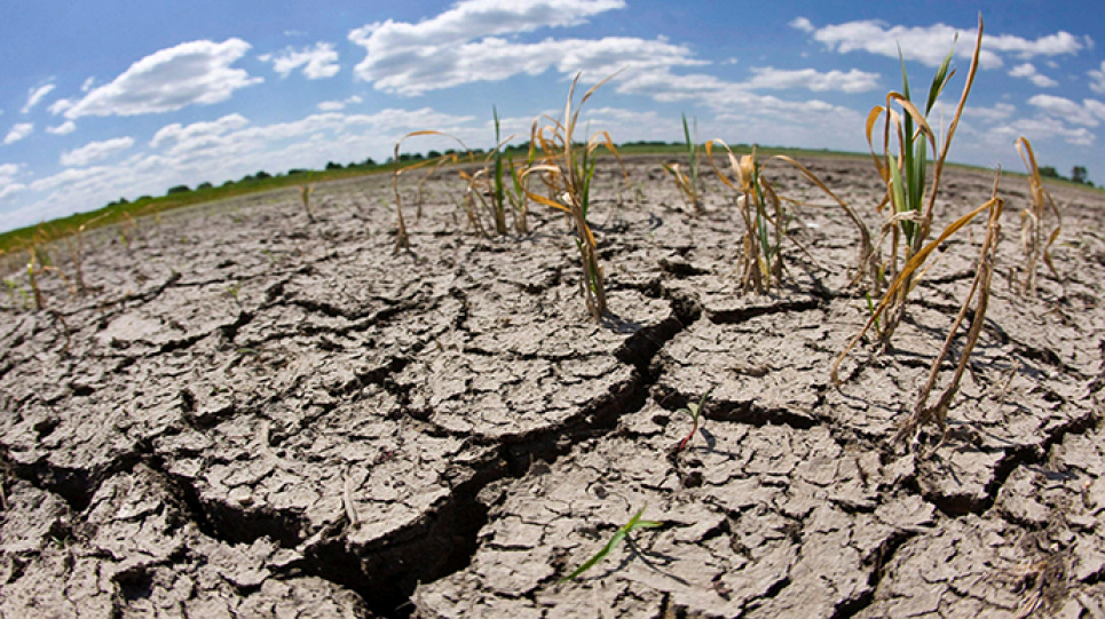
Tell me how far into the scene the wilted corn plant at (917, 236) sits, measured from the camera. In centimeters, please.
65.1 cm
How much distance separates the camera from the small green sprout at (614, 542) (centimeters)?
46.4 cm
